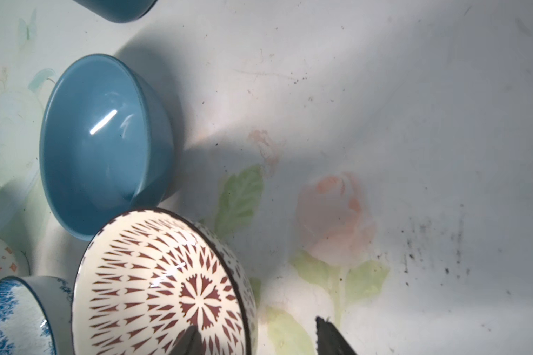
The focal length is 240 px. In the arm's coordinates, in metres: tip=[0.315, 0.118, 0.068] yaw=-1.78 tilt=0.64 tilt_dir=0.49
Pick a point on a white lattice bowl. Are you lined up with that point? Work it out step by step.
White lattice bowl: at (165, 301)
Going straight down, the gripper lands at: (256, 327)
Error right in the picture ≈ -0.084 m
Error up in the picture ≈ -0.017 m (measured parallel to the ground, though from here the point appears above the landing spot)
Picture right, in the arm's axes = (cos(yaw), sin(yaw)) = (cos(-1.78), sin(-1.78)) = (-0.208, -0.978)
Picture up, in the arm's axes = (-sin(yaw), cos(yaw)) = (0.978, -0.208)
Move = error right × picture right + error up × picture up = -0.084 × (-0.208, -0.978) + (-0.017) × (0.978, -0.208) = (0.001, 0.086) m
Target = tip + move = (0.315, 0.118) + (0.001, 0.086) = (0.316, 0.204) m
Length of the move = √(0.001² + 0.086²) = 0.086 m
Lined up (within 0.02 m)? 0.086 ≥ 0.02, so no
